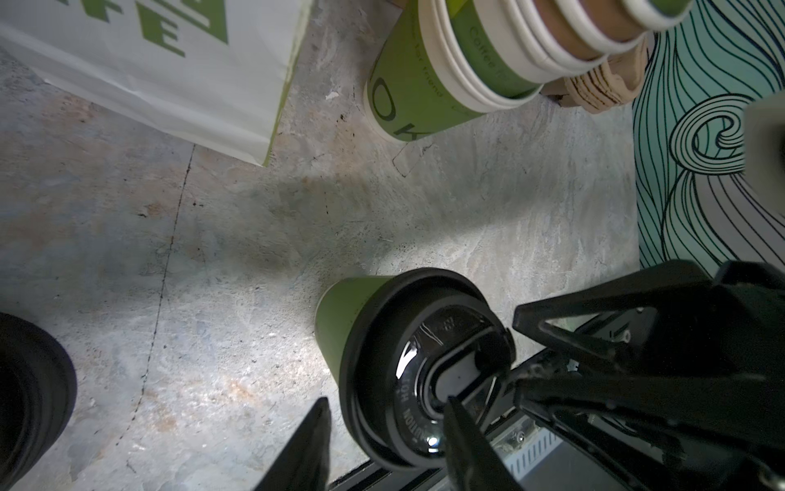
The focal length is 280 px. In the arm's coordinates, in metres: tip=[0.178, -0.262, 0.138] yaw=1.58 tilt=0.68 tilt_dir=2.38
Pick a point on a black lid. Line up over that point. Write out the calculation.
Black lid: at (425, 366)
Going straight down, the gripper lands at: (371, 390)
Error right in the image ≈ 0.021 m
Error up in the image ≈ 0.007 m
Image right, in the arm's axes = (cos(yaw), sin(yaw)) = (cos(1.58), sin(1.58)) = (-0.009, 1.000)
Image up, in the arm's axes = (-sin(yaw), cos(yaw)) = (-1.000, -0.009)
Move = error right × image right + error up × image up = 0.021 × (-0.009, 1.000) + 0.007 × (-1.000, -0.009) = (-0.007, 0.021) m
Target = tip + move = (0.178, -0.262) + (-0.007, 0.021) = (0.171, -0.241) m
Length of the move = √((-0.007)² + 0.021²) = 0.022 m
Lined up before moving (within 0.02 m)? 0.022 ≥ 0.02, so no
